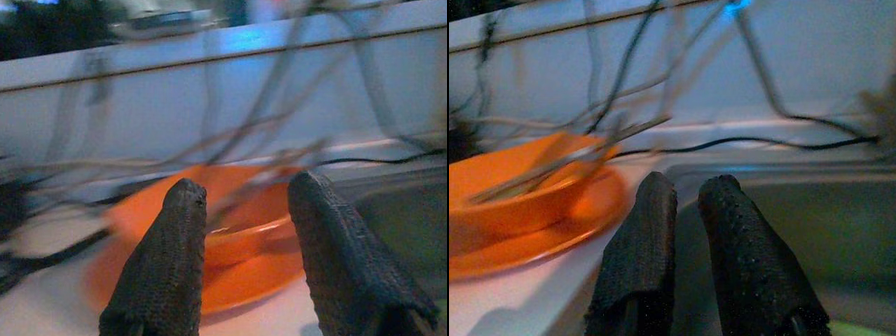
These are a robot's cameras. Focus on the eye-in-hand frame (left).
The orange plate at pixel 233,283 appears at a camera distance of 24.6 centimeters.
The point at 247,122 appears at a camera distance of 45.4 centimeters.
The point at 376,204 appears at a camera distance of 39.6 centimeters.
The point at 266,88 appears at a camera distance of 43.9 centimeters.
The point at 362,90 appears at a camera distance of 45.1 centimeters.
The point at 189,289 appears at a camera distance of 6.7 centimeters.
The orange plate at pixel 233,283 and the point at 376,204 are 25.4 centimeters apart.
